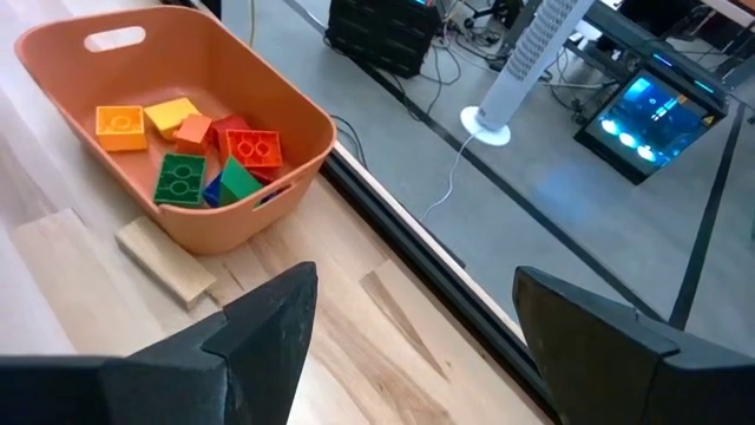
The forward distance from the fingertips along the approach axis to the orange bowl at pixel (177, 130) is 23.5cm.
To center the orange bowl at pixel (177, 130) on the tool axis, the gripper moves 18.7cm to the left and 0.9cm up.
